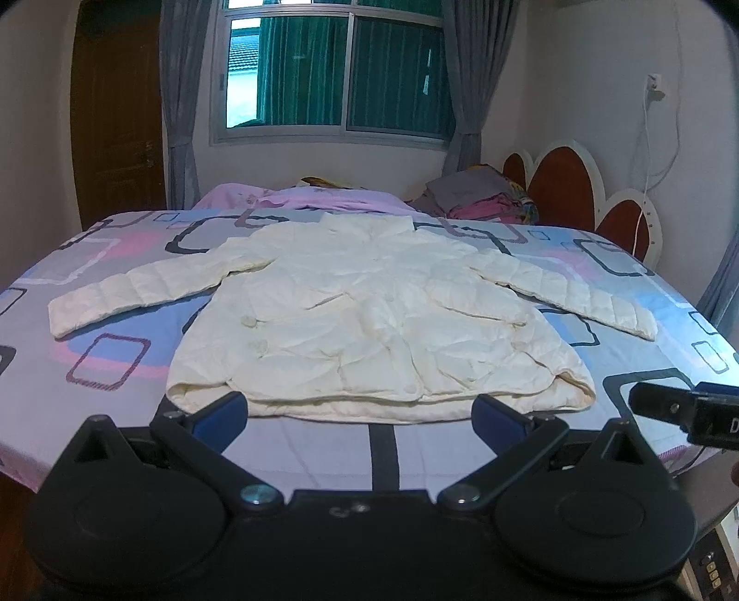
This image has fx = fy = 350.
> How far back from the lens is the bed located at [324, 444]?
Around 309 mm
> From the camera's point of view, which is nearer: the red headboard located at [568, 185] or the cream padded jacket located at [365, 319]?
The cream padded jacket
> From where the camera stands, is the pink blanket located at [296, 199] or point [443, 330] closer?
Point [443, 330]
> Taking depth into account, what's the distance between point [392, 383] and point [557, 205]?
Around 1697 mm
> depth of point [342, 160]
Around 2020 mm
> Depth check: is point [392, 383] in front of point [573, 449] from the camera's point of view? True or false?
False
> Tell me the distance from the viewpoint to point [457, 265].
Around 640 mm
